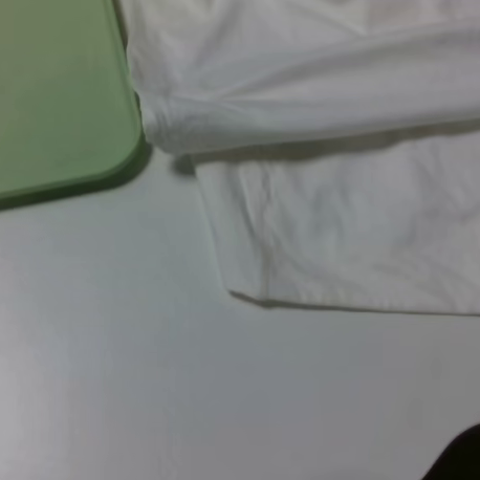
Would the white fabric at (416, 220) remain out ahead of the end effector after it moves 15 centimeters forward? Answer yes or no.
yes
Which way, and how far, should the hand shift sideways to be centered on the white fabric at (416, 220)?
10.6 centimeters right to line up with the white fabric at (416, 220).
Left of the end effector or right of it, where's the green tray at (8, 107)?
That's left.
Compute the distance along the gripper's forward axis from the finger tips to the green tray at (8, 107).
24.4 centimeters more.
